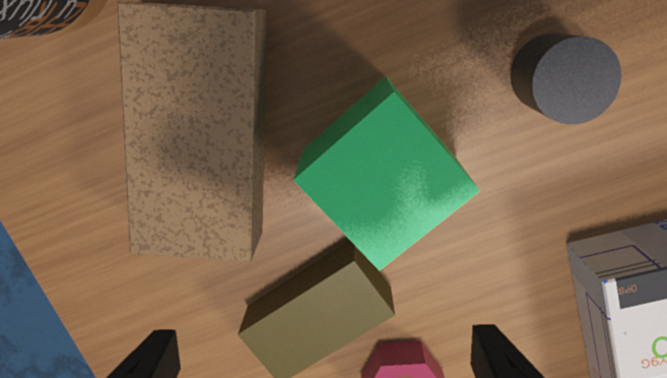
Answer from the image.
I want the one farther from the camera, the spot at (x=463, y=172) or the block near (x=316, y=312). the block near (x=316, y=312)
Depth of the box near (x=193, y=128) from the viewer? 19.2 centimetres
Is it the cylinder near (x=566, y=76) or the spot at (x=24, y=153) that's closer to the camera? the cylinder near (x=566, y=76)
